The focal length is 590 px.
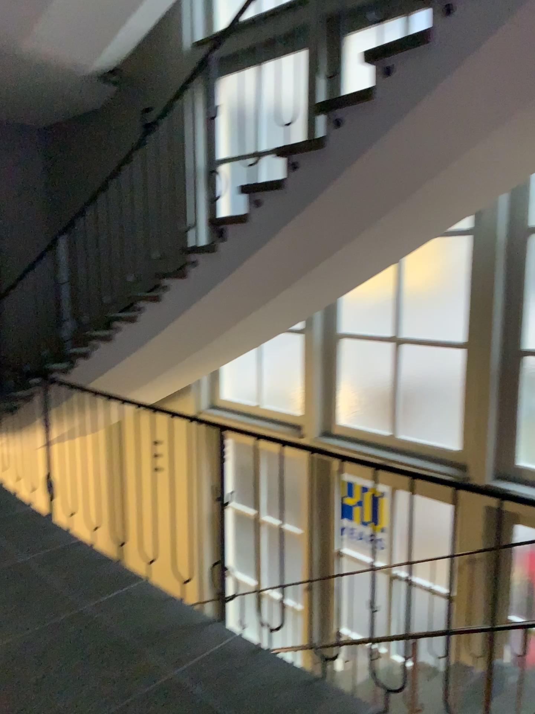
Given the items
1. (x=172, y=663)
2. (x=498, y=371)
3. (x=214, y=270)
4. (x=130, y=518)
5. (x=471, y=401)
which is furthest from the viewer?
(x=471, y=401)

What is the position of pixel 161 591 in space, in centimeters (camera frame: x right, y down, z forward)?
(-52, 120, 294)

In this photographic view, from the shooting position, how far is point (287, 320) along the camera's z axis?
4.52m

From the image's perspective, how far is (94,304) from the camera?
4465mm

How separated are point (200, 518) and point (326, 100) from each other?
204 cm

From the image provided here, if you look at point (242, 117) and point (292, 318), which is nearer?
point (242, 117)

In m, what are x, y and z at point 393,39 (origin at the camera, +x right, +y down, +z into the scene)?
(0.54, -1.32, 2.51)

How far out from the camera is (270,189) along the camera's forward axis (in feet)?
10.7

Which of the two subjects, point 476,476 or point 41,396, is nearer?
point 41,396

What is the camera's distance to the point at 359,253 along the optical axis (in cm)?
359

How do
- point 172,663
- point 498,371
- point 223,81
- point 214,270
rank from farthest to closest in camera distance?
1. point 498,371
2. point 214,270
3. point 223,81
4. point 172,663

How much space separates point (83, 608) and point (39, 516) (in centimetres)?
130

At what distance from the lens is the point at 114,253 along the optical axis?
13.9ft

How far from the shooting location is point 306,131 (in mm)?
2949

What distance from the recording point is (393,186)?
3012 millimetres

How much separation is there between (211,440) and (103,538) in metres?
1.27

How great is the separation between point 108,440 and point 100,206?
1.90 m

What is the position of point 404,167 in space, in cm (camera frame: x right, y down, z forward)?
(67, -88, 287)

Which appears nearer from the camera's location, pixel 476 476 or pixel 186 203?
pixel 186 203

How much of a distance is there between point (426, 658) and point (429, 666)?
45 mm

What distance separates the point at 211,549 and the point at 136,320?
205 centimetres

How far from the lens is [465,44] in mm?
2326

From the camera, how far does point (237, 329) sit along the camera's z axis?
428 cm
